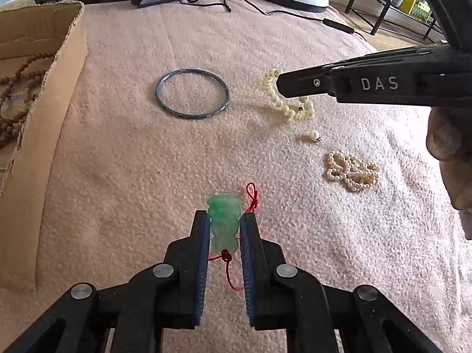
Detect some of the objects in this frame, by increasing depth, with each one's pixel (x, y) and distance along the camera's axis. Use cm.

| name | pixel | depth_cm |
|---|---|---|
| green jade pendant | [224, 210] | 12.3 |
| white pearl bracelet | [355, 175] | 21.8 |

